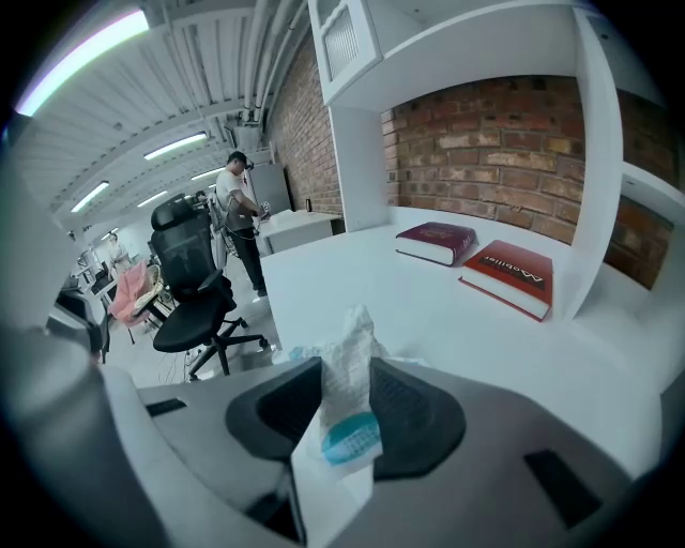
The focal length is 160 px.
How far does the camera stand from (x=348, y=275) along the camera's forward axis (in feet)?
1.188

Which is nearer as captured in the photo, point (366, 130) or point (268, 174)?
point (366, 130)

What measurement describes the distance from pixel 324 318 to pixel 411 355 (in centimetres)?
14.1

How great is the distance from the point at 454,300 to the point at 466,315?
3.7 cm

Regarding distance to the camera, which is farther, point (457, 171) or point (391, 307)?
point (457, 171)

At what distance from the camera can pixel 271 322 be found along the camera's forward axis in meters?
1.333

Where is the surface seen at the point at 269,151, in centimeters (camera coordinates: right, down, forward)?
(-148.3, -243.0, 248.7)

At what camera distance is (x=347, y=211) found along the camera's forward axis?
0.633 meters

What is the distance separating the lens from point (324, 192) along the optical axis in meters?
1.382

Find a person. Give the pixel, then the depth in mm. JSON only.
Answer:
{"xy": [238, 213], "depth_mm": 1240}

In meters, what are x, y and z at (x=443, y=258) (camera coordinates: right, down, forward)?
(0.224, -0.042, 0.336)

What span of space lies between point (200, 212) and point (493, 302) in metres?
1.419

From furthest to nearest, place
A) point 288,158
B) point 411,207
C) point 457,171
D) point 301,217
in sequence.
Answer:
point 288,158, point 301,217, point 411,207, point 457,171

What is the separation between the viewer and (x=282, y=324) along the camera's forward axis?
0.829 feet

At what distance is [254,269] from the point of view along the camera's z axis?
4.929ft

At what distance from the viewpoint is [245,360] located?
1.011 m

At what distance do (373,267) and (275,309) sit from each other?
236 mm

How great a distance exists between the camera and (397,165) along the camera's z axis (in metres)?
0.654
